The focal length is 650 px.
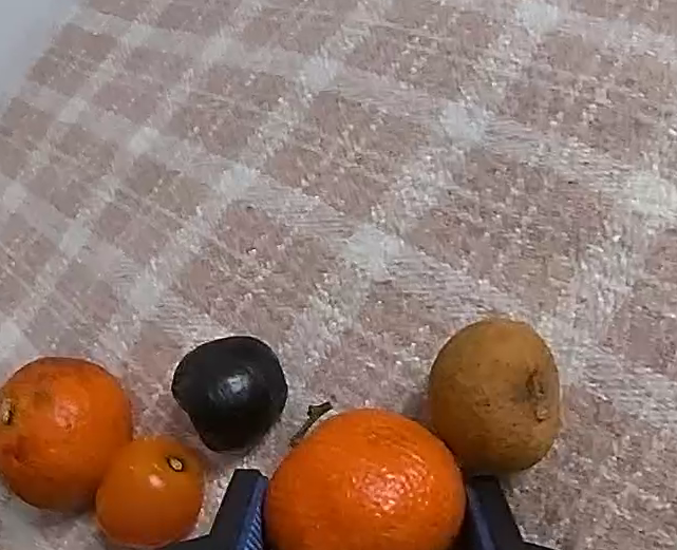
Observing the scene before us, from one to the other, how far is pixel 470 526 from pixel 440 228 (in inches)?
2.64

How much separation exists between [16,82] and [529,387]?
258mm

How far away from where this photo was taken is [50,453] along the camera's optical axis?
136 millimetres

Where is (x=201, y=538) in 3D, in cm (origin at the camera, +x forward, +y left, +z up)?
(9.4, 2.2, -4.1)

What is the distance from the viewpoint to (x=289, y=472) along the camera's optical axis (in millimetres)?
106

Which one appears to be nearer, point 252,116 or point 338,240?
point 338,240

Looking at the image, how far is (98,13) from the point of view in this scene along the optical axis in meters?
0.250

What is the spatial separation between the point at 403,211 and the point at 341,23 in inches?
2.80

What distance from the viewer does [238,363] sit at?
0.136 meters

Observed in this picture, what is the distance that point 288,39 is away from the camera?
0.192 metres

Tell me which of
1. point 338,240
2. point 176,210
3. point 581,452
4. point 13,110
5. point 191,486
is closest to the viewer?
point 581,452

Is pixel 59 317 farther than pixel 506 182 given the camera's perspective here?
Yes

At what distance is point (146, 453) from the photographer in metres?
0.134

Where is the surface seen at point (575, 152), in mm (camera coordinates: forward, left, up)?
(137, -53, 28)

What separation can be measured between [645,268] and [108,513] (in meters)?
0.128

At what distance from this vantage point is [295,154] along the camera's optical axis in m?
0.171

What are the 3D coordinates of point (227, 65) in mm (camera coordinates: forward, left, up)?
(199, 35, 67)

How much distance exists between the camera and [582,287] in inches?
4.96

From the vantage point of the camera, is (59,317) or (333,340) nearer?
(333,340)

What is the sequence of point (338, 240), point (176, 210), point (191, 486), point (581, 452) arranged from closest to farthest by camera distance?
point (581, 452) → point (191, 486) → point (338, 240) → point (176, 210)

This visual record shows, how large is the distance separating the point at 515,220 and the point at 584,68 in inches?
1.74

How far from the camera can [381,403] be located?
13.5 cm
